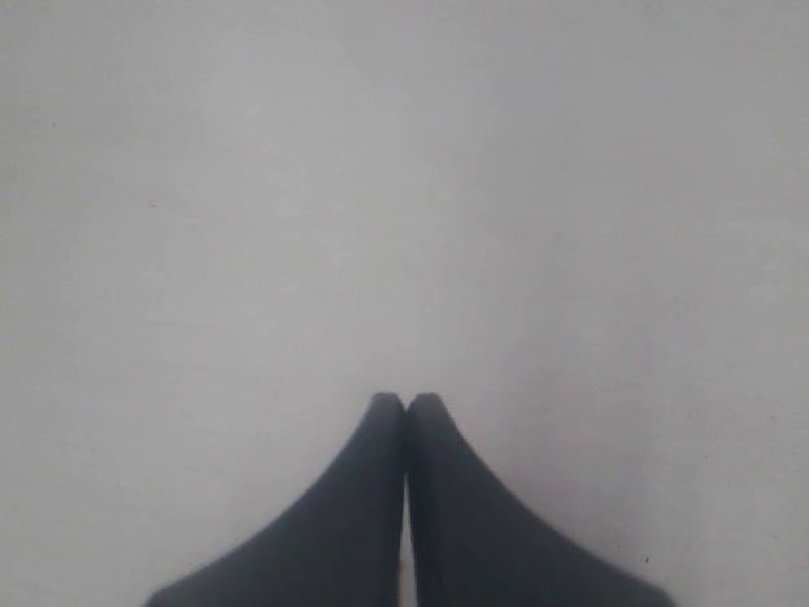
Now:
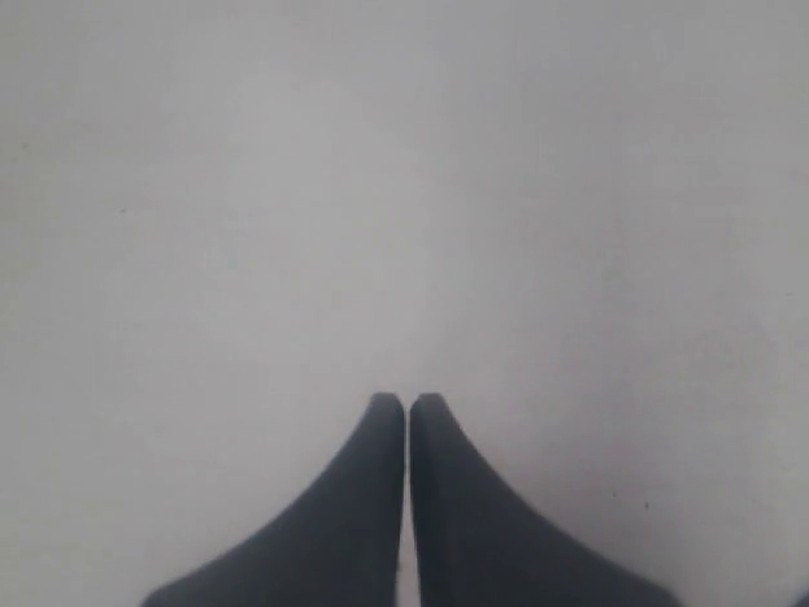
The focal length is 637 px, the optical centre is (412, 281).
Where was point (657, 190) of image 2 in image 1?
[677, 255]
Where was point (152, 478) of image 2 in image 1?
[155, 479]
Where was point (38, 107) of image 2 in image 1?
[68, 85]
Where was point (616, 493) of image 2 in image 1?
[616, 541]
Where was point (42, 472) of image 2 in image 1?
[38, 460]
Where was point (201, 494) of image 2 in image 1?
[206, 500]
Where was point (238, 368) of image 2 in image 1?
[254, 377]
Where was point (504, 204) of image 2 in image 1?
[532, 249]
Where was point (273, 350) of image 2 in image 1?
[292, 363]
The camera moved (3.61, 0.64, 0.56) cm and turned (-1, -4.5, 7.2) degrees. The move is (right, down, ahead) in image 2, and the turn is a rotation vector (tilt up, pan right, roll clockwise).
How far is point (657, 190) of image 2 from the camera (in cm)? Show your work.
In image 1: (677, 255)
Lens distortion: small
Corrected for the turn = (677, 255) rotated by (1, 4.5, -7.2) degrees = (732, 205)
Shift in x = 732 - 657 = 75 px
Pixels from centre = 732 - 412 = 320 px
Depth = (focal length * move right - pixels from centre * move ahead) / shift = (637 * 3.61 - 320 * 0.56) / 75 = (2299.57 - 179.2) / 75 = 2120.37 / 75 = 28.3 cm
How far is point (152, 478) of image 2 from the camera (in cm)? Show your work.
In image 1: (155, 479)
Lens distortion: small
Corrected for the turn = (155, 479) rotated by (1, 4.5, -7.2) degrees = (238, 488)
Shift in x = 238 - 152 = 86 px
Pixels from centre = 238 - 412 = -174 px
Depth = (focal length * move right - pixels from centre * move ahead) / shift = (637 * 3.61 - (-174) * 0.56) / 86 = (2299.57 - (-97.44)) / 86 = 2397.01 / 86 = 27.9 cm
